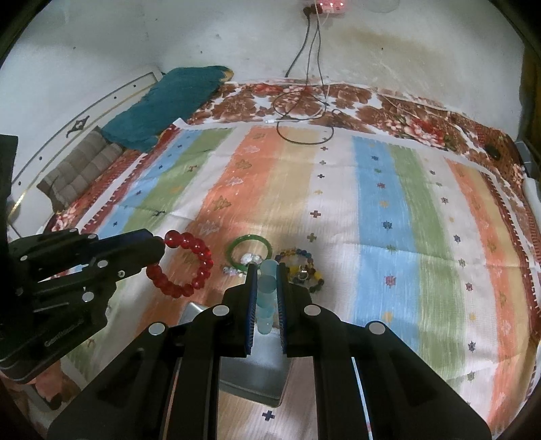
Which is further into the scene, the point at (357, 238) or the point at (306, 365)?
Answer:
The point at (357, 238).
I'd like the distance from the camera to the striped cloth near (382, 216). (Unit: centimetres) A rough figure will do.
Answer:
36 cm.
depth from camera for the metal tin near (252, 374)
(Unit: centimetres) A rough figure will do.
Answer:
22 cm.
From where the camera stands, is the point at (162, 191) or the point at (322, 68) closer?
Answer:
The point at (162, 191).
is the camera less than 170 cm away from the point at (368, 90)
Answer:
Yes.
